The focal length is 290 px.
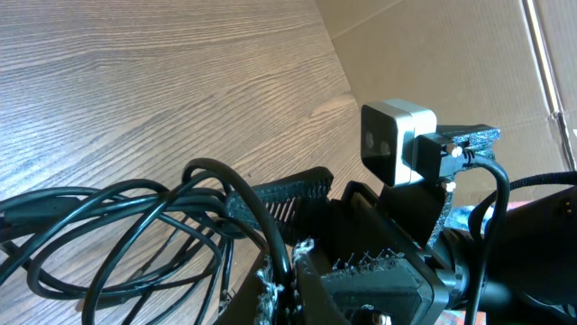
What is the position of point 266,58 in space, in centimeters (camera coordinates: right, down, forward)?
(-4.9, -22.5, 62.9)

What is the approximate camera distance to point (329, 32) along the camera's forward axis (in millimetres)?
861

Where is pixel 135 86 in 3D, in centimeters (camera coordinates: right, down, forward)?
(-21.7, -10.8, 41.2)

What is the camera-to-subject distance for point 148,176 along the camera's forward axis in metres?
0.400

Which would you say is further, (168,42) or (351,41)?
(351,41)

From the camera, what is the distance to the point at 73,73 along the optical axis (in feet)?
1.176

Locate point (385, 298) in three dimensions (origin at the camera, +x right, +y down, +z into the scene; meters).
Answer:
(0.039, 0.055, 0.119)

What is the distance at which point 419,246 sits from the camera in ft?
0.520

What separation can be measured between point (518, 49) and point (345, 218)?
70.5 centimetres

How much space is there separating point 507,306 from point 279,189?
0.567 ft

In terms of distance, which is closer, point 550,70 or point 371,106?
point 371,106

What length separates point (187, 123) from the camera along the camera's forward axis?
46.0cm

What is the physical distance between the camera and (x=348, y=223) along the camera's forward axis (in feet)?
0.639

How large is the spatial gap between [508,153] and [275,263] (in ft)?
2.831

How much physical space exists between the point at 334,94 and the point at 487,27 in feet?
1.233

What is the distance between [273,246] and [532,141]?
85.3cm

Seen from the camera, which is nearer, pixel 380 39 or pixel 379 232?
pixel 379 232

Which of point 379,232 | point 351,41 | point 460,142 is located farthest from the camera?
point 351,41

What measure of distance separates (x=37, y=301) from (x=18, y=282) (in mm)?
26

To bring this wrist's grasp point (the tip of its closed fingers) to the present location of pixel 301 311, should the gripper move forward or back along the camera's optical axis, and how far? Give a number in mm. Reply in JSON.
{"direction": "back", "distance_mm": 34}

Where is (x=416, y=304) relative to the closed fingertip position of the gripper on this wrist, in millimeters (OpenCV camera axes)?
(53, 24, 22)

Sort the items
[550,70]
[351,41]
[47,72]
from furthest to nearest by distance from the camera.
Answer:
[351,41]
[550,70]
[47,72]

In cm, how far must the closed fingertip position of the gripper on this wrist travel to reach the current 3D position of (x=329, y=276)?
3.8

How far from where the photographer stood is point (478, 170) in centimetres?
79.9

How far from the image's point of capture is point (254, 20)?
626 mm

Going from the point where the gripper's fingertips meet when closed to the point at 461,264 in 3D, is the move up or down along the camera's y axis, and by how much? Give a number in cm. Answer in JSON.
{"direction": "down", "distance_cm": 2.8}

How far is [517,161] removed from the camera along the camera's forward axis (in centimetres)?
73.4
